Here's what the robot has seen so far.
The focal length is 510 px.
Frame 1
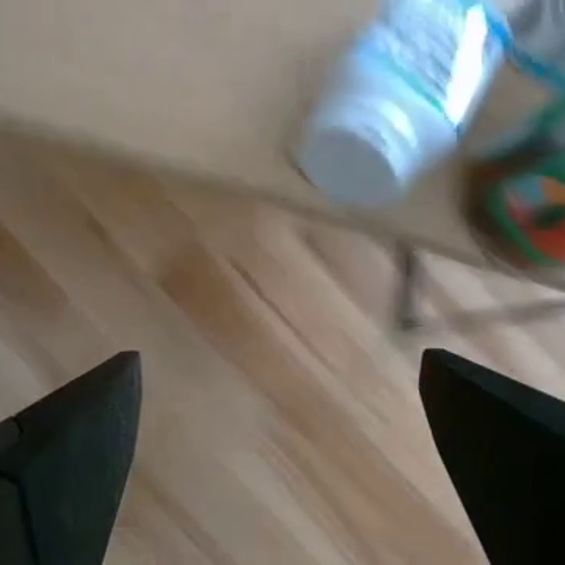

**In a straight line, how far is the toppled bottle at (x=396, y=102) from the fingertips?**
About 10.3 cm straight-line.

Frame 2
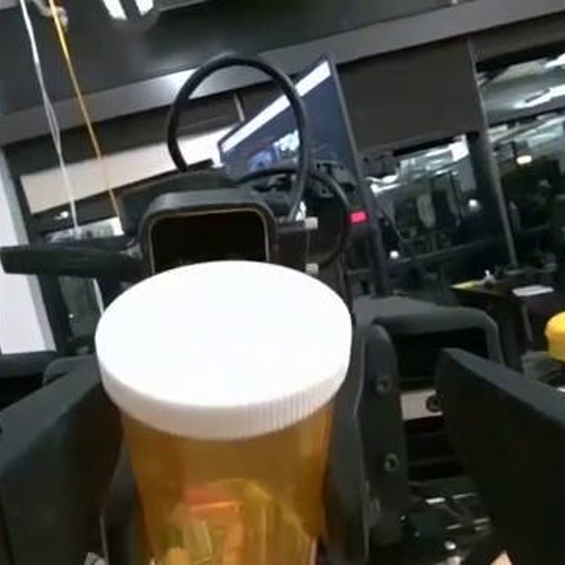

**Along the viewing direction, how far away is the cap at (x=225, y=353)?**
Estimated at 8.1 cm.

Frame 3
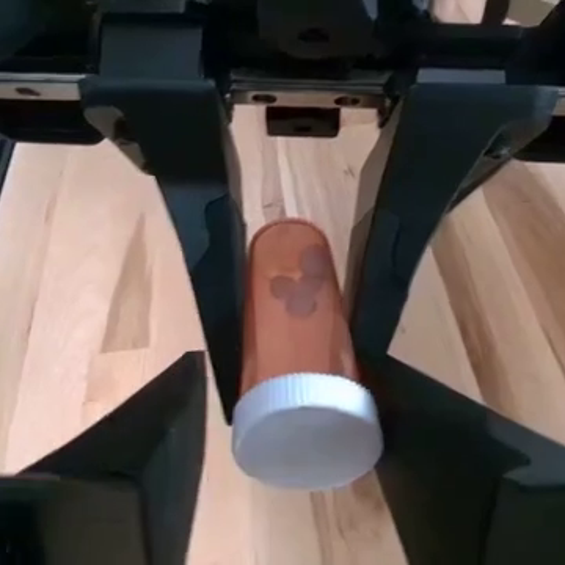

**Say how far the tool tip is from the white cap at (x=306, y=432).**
The white cap at (x=306, y=432) is 2.3 cm away.

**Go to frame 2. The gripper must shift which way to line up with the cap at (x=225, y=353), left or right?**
Left, I think.

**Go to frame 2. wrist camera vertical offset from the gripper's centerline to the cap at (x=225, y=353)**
Go 1.7 cm up.

